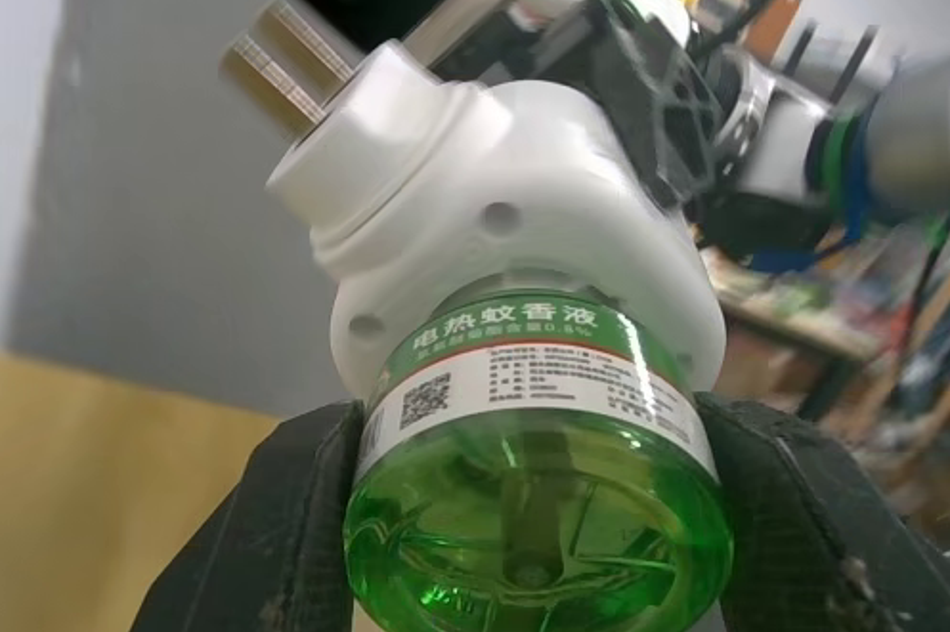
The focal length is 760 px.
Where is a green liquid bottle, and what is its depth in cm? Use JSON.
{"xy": [530, 497], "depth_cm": 7.7}
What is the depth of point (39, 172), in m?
0.60
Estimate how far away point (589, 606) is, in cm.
8.3
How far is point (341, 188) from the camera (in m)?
0.10
